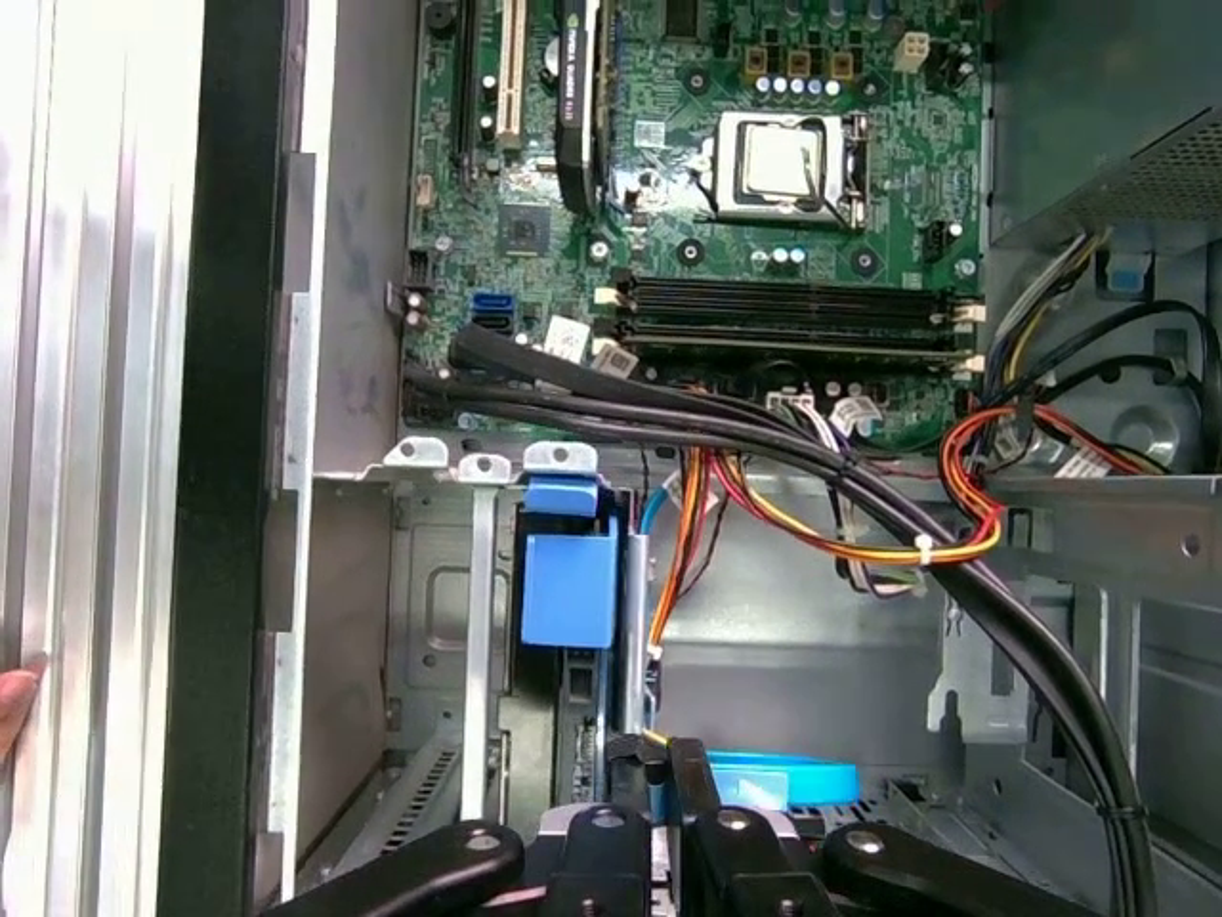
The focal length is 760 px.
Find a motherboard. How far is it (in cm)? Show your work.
Position in the image: (718, 195)
Edges: (409, 215), (978, 226)
Apparent size = sqrt((978 - 409)**2 + (226 - 215)**2) = 569 px
True size ~ 24.6 cm
Distance = focal length * true size / apparent size = 760 * 24.6 / 569 = 32.9 cm
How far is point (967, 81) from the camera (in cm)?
32.6
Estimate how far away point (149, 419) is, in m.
0.338
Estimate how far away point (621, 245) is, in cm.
32.3
